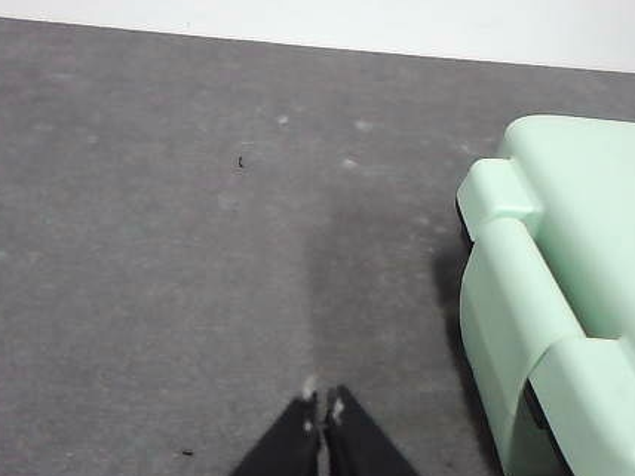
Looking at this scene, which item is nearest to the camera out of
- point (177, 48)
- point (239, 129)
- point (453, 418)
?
point (453, 418)

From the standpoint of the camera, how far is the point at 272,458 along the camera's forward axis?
92 millimetres

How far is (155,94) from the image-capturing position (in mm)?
547

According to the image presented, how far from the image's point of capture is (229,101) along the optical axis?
0.549 metres

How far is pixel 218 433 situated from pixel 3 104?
1.166 feet

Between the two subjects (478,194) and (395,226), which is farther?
(395,226)

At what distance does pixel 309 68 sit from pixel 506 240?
0.413 m

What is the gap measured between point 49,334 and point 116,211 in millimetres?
108

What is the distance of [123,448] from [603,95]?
0.559m

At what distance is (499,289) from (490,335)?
0.019m

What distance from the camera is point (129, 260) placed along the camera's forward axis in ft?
1.158

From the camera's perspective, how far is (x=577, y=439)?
186 millimetres

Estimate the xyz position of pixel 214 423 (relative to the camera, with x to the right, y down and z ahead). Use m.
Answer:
(-0.041, 0.074, 0.267)

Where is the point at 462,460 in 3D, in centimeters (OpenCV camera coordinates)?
(5.7, 8.7, 26.2)

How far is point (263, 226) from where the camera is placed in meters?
0.393

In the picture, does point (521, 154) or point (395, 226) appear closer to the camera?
point (521, 154)

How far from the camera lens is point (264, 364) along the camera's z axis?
0.297m

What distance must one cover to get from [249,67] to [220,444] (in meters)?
0.433

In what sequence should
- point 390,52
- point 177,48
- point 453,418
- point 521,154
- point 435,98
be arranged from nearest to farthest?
1. point 453,418
2. point 521,154
3. point 435,98
4. point 177,48
5. point 390,52

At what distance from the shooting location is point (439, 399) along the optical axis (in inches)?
11.37

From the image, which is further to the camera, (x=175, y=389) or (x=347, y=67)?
(x=347, y=67)

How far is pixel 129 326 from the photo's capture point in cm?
31.0

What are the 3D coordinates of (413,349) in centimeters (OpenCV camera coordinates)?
(4.5, 5.2, 31.4)
